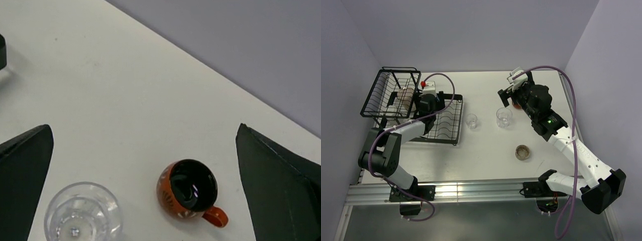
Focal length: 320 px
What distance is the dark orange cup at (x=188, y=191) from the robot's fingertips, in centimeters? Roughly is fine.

36

